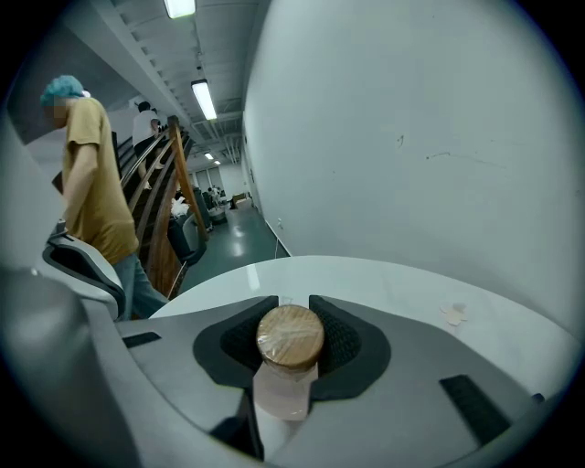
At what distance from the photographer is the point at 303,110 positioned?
19.25 inches

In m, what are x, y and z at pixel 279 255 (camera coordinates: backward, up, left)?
(-1.749, -0.315, 0.171)

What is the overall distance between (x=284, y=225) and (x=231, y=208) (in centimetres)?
376.3

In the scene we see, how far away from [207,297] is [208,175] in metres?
5.283

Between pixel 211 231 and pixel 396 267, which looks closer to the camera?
pixel 396 267

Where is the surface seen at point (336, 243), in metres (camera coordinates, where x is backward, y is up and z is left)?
(-0.574, -0.054, -0.189)

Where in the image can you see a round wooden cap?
(289, 336)

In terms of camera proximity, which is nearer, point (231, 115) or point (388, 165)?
point (388, 165)

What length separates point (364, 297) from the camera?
0.556ft

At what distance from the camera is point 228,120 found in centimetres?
257.3

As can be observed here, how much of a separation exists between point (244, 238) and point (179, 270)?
3.893 feet

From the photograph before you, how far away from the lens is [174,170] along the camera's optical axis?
6.054ft

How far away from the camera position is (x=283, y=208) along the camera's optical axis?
49.58 inches

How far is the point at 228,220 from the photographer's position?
3.584 metres

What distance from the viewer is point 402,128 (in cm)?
19.6

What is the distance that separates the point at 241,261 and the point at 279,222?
0.744m

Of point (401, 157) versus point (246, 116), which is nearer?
point (401, 157)

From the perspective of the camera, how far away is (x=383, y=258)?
13.68 inches
